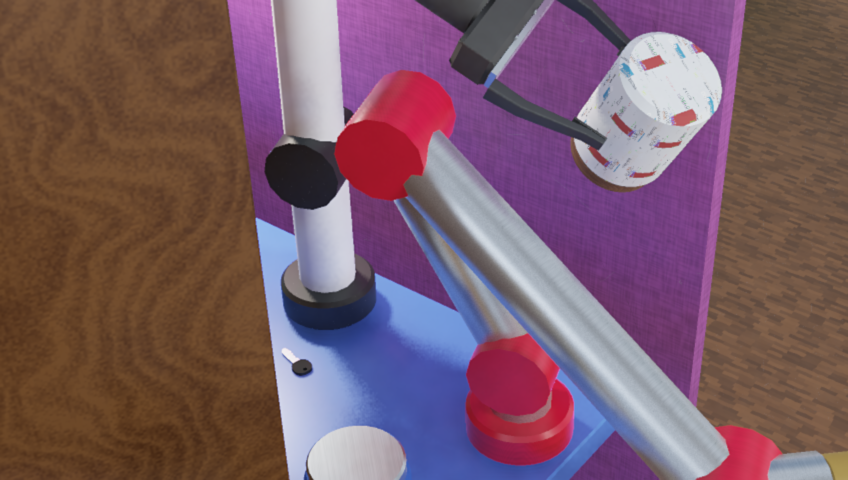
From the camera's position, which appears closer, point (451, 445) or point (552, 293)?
point (552, 293)

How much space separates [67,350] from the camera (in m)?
0.822

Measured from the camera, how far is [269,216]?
5.415 feet

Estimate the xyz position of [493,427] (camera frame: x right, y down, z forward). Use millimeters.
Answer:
(60, 162, 1157)

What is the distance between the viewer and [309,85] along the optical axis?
1.176m

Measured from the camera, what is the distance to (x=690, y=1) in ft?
3.647

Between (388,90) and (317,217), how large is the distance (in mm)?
248

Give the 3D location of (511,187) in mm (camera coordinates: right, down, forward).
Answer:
(88, -53, 1355)

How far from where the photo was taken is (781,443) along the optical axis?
87.80 inches

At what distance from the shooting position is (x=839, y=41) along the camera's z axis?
3.336 m

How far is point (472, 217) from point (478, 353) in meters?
0.150

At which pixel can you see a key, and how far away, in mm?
(298, 364), 1278 mm

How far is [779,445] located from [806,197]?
745 millimetres

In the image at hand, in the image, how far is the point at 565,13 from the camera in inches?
47.28

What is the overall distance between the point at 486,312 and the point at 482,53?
0.211 m

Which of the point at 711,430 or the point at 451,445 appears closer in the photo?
the point at 711,430

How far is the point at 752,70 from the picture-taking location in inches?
127.28

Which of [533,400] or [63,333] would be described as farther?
[533,400]
